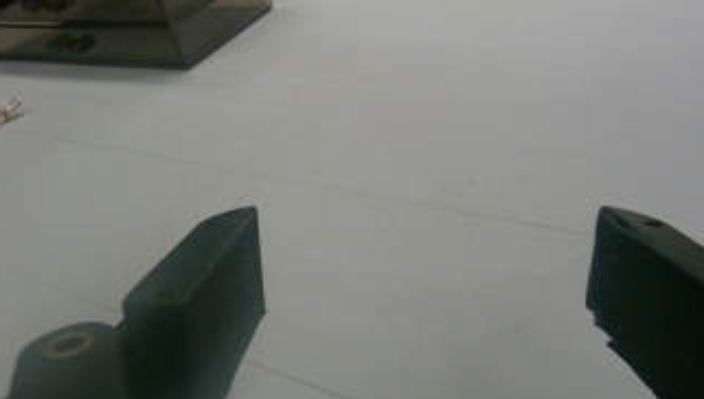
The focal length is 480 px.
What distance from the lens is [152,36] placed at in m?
0.365

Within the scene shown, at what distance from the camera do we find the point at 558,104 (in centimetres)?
25.6

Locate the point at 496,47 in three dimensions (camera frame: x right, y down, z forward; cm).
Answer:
(9.9, -10.4, 32.1)

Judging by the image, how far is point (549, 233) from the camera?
18.6 centimetres

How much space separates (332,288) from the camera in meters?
0.183

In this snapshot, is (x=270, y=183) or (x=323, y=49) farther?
(x=323, y=49)

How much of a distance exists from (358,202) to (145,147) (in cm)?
14.8

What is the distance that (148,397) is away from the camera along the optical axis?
0.073m

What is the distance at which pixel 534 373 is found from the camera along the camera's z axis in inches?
5.64

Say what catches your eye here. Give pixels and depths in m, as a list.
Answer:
- box (117, 14): 0.365 m

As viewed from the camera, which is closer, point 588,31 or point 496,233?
point 496,233

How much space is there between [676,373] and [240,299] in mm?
76

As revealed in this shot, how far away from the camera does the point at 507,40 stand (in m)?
0.326

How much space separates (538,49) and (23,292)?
0.314 m

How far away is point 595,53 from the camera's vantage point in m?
0.292

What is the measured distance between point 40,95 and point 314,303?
32.6 centimetres

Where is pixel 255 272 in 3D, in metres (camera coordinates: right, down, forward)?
(-0.020, 0.016, 0.102)

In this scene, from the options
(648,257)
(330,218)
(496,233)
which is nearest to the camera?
(648,257)
